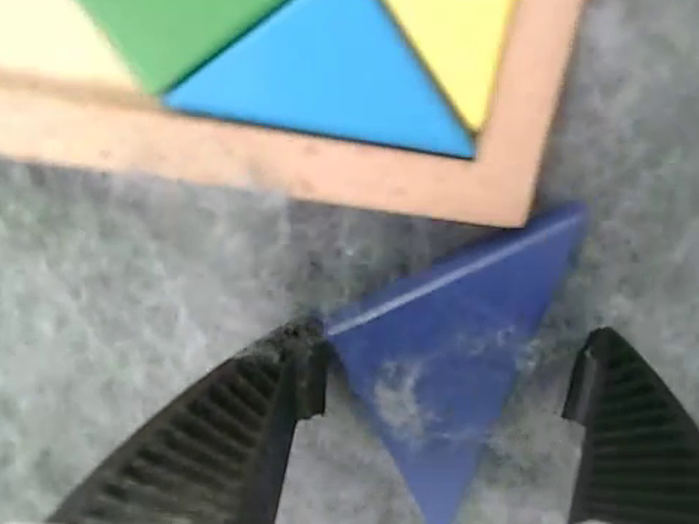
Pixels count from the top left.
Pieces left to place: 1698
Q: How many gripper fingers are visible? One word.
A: Two
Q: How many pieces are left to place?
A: There are 1698 pieces left to place.
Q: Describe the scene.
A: A gripper with two black, ridged fingers is positioned around a flat piece lying on a mottled grey surface. Beside it is part of a wooden tray holding brightly coloured puzzle pieces. The view is close up and slightly blurry.
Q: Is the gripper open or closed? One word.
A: Open
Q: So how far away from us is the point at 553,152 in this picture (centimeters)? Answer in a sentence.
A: The distance from the camera to the point at 553,152 comes out to 11.1 cm.
